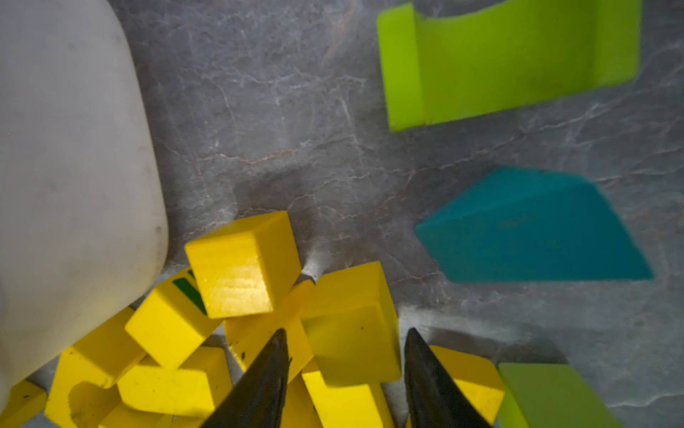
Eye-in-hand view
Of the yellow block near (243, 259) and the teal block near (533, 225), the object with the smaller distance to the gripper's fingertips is the yellow block.
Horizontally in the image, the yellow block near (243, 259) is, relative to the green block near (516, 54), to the left.
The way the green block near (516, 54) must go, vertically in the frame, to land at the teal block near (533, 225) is down.
